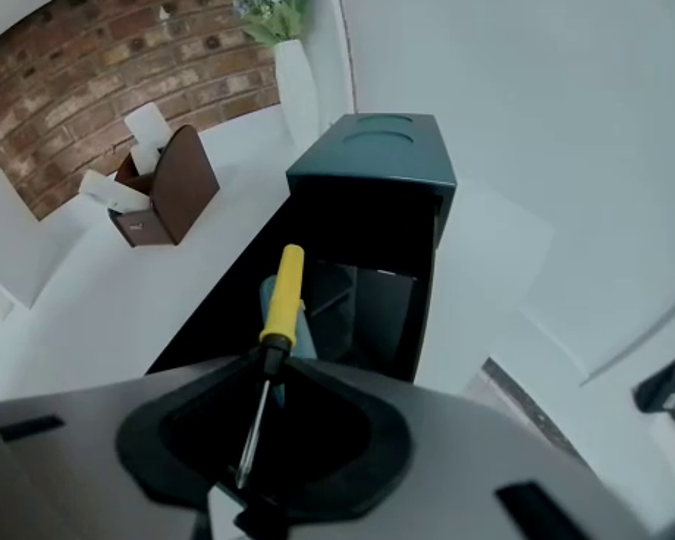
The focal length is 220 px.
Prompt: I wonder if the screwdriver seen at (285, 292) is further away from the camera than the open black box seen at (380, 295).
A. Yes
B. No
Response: B

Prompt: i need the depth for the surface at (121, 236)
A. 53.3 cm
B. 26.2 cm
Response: B

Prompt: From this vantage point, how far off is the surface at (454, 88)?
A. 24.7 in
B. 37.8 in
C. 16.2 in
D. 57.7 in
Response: C

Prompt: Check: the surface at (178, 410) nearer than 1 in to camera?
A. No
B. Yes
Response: A

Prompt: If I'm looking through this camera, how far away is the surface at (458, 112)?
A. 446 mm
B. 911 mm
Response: A

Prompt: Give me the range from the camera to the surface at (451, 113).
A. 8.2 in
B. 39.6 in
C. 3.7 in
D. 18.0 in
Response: D

